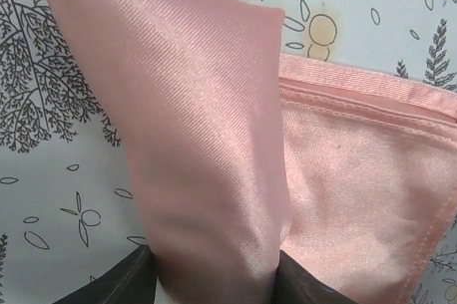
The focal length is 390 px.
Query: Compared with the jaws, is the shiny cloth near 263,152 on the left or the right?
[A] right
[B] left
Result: [A]
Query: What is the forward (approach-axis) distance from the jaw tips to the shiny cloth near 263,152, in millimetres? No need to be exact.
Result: 6 mm.
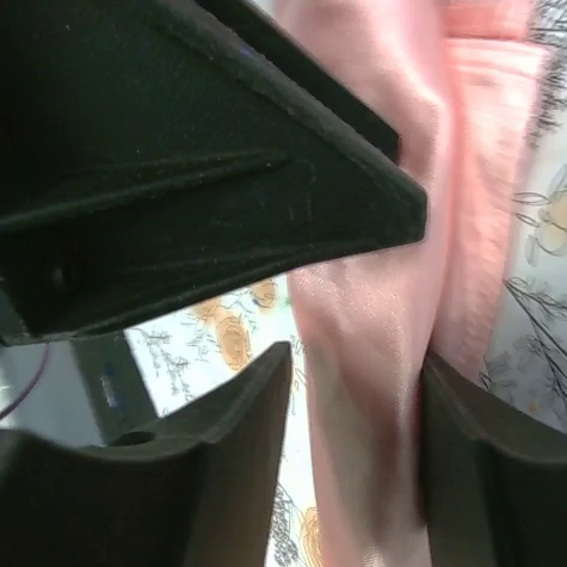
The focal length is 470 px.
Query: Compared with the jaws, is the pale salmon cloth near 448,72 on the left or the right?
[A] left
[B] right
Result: [B]
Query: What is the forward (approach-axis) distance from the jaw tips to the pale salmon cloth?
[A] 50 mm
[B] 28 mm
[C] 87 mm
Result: [A]
